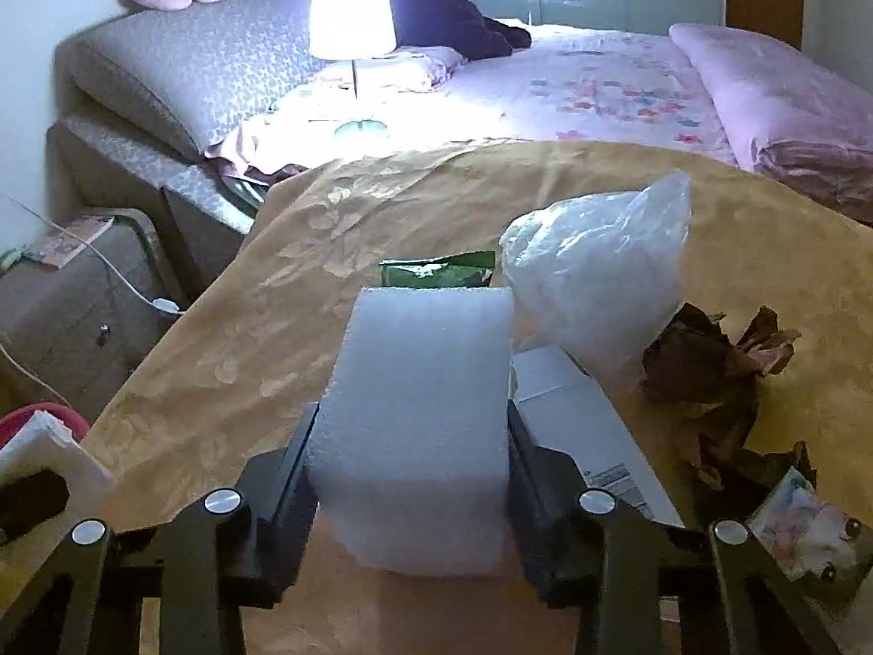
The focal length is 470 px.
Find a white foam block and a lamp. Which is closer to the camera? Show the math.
White foam block: at (408, 441), depth ≈ 9.4 cm
Lamp: at (349, 8), depth ≈ 70.6 cm
Depths: 9.4 < 70.6
Answer: white foam block
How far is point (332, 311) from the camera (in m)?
0.244
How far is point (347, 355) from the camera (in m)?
0.114
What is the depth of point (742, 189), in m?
0.311
